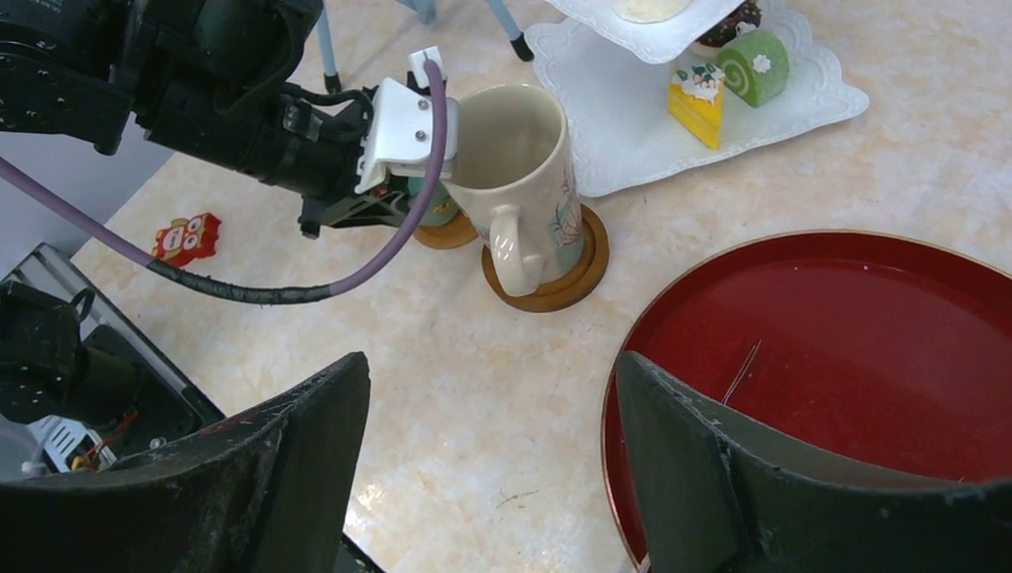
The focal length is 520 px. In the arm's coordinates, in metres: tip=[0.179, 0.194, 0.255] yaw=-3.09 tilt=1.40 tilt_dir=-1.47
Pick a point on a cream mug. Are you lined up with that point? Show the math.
Cream mug: at (542, 250)
Going straight down, the gripper lands at: (589, 494)
Gap right in the image ~ -0.013 m
Gap up in the image ~ 0.154 m
Image right, in the arm's axes = (cos(yaw), sin(yaw)) = (cos(-3.09), sin(-3.09)) = (-0.999, -0.052)
Image up, in the arm's axes = (-sin(yaw), cos(yaw)) = (0.052, -0.999)
Move = gap right * image right + gap up * image up = -0.013 * (-0.999, -0.052) + 0.154 * (0.052, -0.999) = (0.021, -0.153) m
Target = tip + move = (0.179, 0.194) + (0.021, -0.153) = (0.200, 0.041) m
Distance to move = sqrt(0.021**2 + (-0.153)**2) = 0.154 m
Lined up (within 0.02 m)? 0.154 >= 0.02, so no
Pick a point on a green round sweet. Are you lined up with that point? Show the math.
Green round sweet: at (753, 60)
Going straight down, the gripper lands at: (589, 494)
Gap right in the image ~ 0.170 m
Gap up in the image ~ 0.326 m
Image right, in the arm's axes = (cos(yaw), sin(yaw)) = (cos(-3.09), sin(-3.09)) = (-0.999, -0.052)
Image up, in the arm's axes = (-sin(yaw), cos(yaw)) = (0.052, -0.999)
Move = gap right * image right + gap up * image up = 0.170 * (-0.999, -0.052) + 0.326 * (0.052, -0.999) = (-0.153, -0.335) m
Target = tip + move = (0.179, 0.194) + (-0.153, -0.335) = (0.026, -0.141) m
Distance to move = sqrt((-0.153)**2 + (-0.335)**2) = 0.368 m
Lined up (within 0.02 m)? 0.368 >= 0.02, so no
